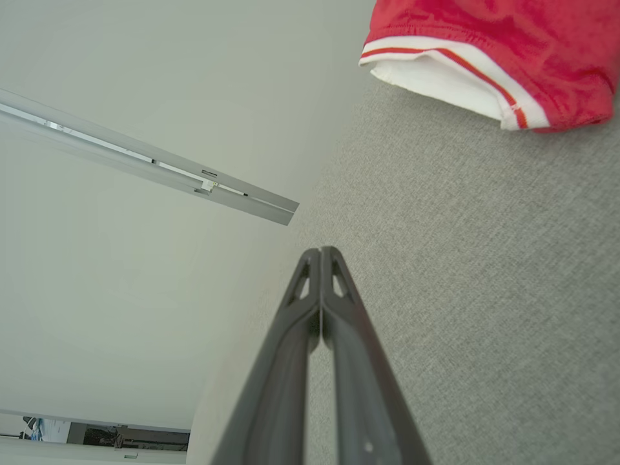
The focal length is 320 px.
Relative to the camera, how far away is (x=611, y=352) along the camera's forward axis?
10.9cm

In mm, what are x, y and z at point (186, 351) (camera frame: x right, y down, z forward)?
(-394, 383, 1029)

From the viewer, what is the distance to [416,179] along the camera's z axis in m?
0.223

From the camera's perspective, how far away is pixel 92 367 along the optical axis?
975 millimetres

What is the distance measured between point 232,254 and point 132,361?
20.04 inches

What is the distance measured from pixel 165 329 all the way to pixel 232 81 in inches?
28.78

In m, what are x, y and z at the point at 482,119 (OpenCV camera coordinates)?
(0.102, -0.067, 0.188)

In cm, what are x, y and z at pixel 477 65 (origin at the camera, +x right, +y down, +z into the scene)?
(8.8, -8.7, 16.6)

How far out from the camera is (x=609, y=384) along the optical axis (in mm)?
107

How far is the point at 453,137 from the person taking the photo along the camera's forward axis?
0.205 meters

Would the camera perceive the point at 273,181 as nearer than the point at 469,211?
No

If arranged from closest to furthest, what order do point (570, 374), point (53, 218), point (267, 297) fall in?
point (570, 374), point (267, 297), point (53, 218)

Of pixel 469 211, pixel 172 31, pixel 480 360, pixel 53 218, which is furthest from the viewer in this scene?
pixel 53 218

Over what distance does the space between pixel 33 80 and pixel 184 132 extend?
29.2 cm

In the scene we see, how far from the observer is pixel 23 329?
2.788 feet

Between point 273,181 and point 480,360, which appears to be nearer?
point 480,360

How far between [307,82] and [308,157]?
0.556 feet

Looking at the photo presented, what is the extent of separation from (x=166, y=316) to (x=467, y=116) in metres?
0.959

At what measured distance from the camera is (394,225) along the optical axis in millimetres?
230

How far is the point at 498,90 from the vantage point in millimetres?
160

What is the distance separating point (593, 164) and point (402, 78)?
0.134 m

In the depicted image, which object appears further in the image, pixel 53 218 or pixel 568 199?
pixel 53 218

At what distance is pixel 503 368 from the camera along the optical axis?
0.138 meters
